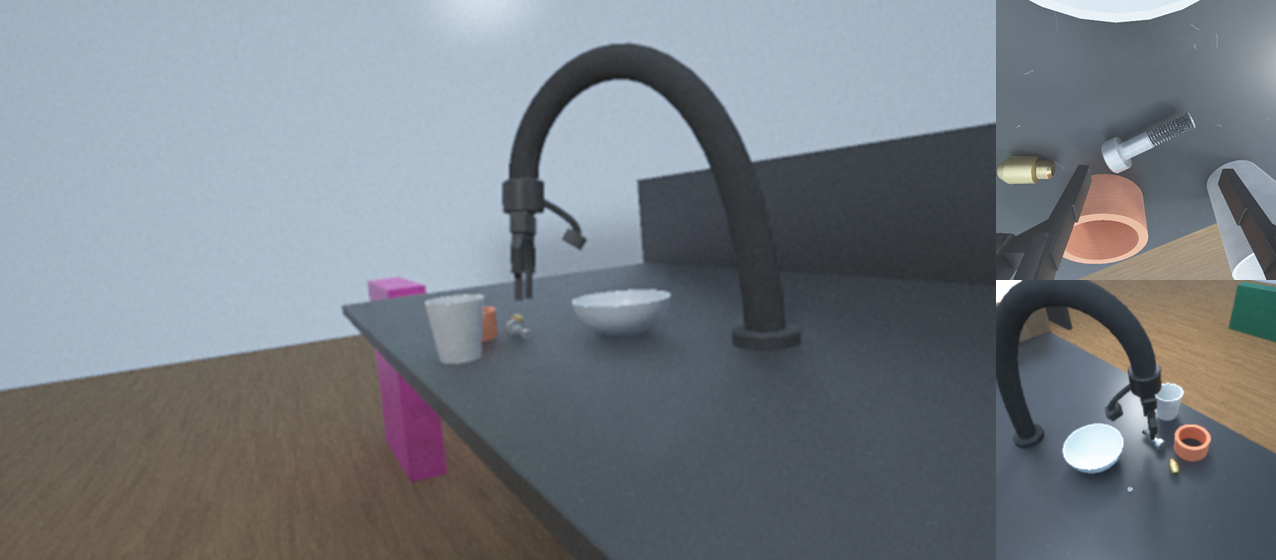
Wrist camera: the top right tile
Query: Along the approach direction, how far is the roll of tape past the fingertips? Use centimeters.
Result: 5.4 centimeters
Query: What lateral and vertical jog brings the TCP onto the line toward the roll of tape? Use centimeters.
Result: 5.3 centimeters left, then 14.4 centimeters down
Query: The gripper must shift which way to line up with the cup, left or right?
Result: right
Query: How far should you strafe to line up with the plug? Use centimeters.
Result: 10.8 centimeters left
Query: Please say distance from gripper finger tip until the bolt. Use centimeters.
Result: 4.7 centimeters
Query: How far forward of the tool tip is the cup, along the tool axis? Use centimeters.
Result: 1.5 centimeters
